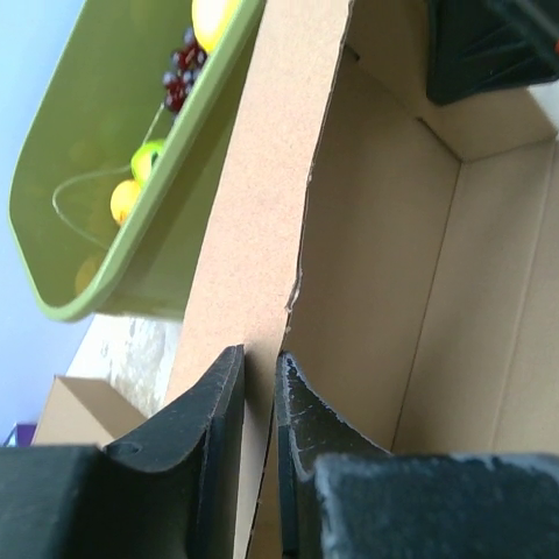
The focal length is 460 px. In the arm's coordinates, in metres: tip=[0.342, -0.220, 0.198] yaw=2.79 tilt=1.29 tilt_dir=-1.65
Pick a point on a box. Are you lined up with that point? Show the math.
Box: at (85, 412)
Spot straight below the gripper: (472, 397)
Error right in the picture ~ -0.367 m
Error up in the picture ~ 0.004 m
Picture right, in the arm's axes = (cos(yaw), sin(yaw)) = (cos(2.79), sin(2.79)) = (-0.939, 0.344)
Picture up, in the arm's axes = (-sin(yaw), cos(yaw)) = (-0.344, -0.939)
Move = error right * picture right + error up * picture up = -0.367 * (-0.939, 0.344) + 0.004 * (-0.344, -0.939) = (0.343, -0.130) m
New position = tip + move = (0.342, -0.220) + (0.343, -0.130) = (0.685, -0.350) m
Distance to move = sqrt(0.343**2 + (-0.130)**2) = 0.367 m
Lined up (within 0.02 m)? 0.367 >= 0.02, so no
